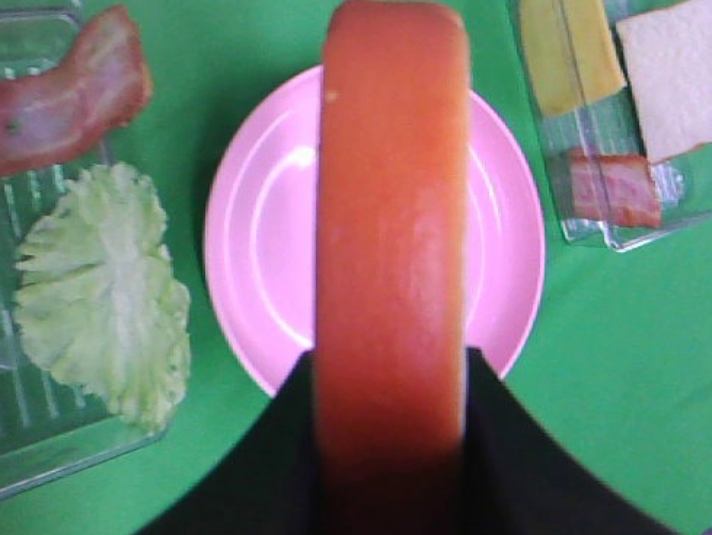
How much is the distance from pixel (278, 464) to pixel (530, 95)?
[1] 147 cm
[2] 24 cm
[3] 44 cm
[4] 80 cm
3
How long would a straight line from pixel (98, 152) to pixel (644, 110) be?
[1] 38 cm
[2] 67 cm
1
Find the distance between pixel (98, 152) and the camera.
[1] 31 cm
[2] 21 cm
1
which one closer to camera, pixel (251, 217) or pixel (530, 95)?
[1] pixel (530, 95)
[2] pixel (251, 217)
2
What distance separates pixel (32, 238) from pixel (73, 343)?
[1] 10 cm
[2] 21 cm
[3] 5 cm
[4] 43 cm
3
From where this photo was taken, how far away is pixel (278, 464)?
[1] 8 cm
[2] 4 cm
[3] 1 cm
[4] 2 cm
1
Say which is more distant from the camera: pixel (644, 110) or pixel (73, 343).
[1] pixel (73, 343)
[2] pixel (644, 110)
2
